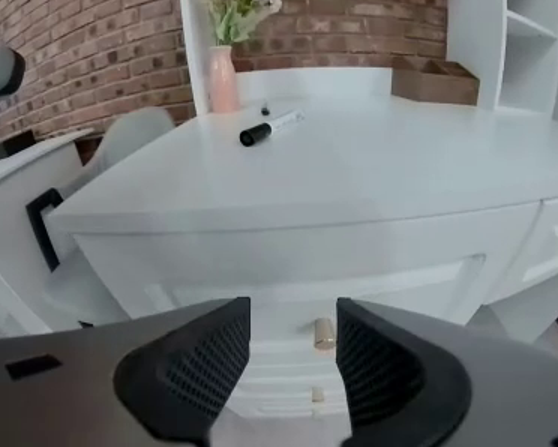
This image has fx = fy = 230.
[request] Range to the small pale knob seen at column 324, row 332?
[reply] About 0.184 m
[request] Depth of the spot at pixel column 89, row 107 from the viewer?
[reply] About 0.659 m
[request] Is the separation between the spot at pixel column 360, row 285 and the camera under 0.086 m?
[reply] No
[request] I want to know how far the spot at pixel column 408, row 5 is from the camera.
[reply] About 0.459 m
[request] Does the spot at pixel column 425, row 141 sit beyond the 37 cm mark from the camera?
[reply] No
